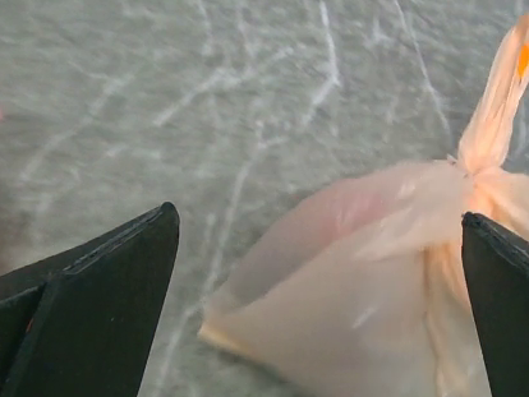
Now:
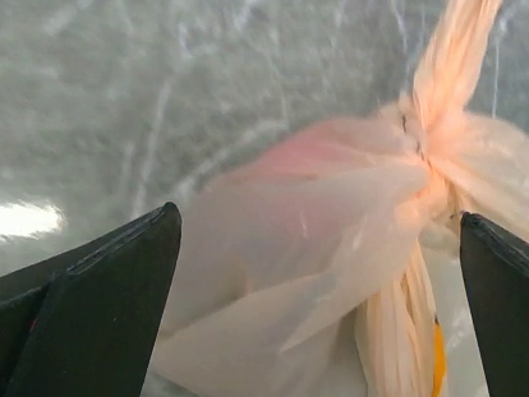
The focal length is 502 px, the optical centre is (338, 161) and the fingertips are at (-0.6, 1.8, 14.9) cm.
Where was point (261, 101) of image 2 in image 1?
[321, 184]
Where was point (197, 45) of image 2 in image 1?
[270, 137]
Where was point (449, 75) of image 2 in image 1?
[486, 142]
